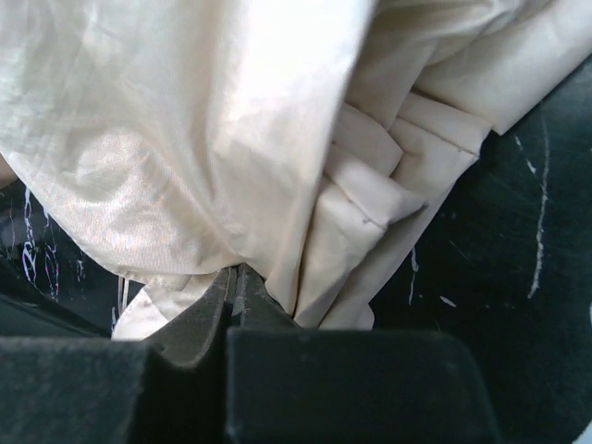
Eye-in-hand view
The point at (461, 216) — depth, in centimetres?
It's roughly 10.6 cm from the lens.
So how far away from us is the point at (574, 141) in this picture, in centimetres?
Around 9.0 cm.
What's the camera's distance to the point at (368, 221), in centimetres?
The camera is 10.0 cm from the point at (368, 221).
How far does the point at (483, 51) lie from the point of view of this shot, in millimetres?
92 mm or so.
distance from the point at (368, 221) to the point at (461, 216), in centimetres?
Just about 2.5 cm.
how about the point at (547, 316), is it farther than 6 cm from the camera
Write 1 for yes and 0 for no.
1
